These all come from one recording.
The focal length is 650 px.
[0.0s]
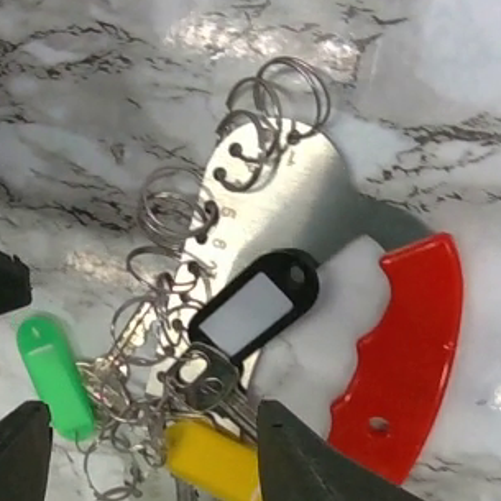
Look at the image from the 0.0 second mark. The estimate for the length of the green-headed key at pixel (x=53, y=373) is 4.9 cm.
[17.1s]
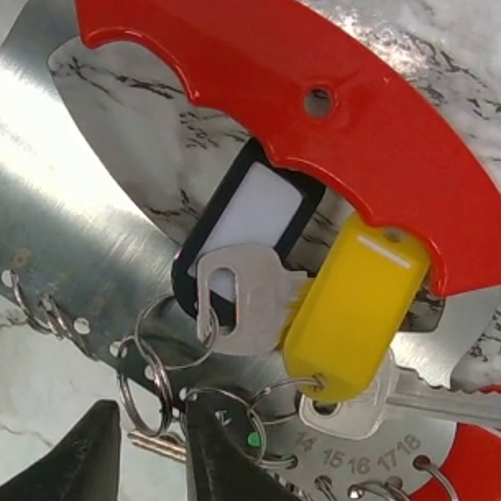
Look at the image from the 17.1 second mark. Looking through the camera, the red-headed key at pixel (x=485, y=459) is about 15.3 cm away.
